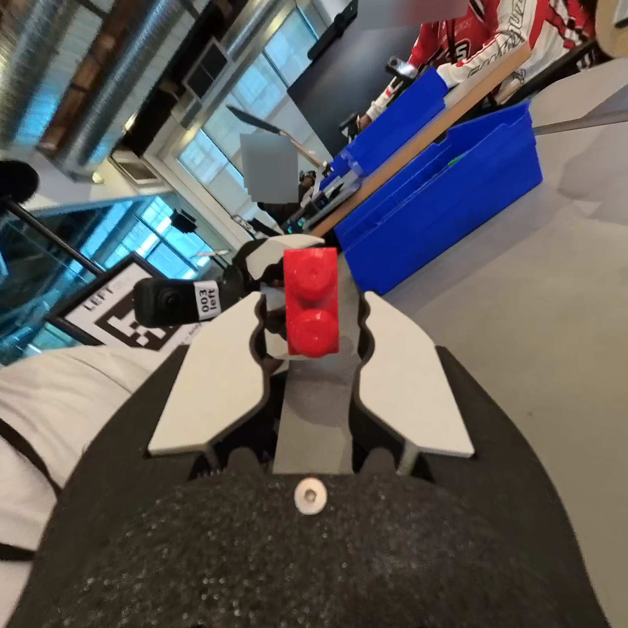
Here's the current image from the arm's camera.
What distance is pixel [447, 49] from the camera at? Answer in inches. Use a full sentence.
The distance between the lens and pixel [447, 49] is 38.2in.

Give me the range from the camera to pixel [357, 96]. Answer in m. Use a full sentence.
Pixel [357, 96] sits 3.106m from the camera.

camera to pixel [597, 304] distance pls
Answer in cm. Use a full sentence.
From the viewpoint of this photo, pixel [597, 304] is 20.5cm away.

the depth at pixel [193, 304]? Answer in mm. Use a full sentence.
The depth of pixel [193, 304] is 264mm.

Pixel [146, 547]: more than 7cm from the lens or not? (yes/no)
No

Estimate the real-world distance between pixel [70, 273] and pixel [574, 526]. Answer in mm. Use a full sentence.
Pixel [70, 273] and pixel [574, 526] are 5225mm apart.

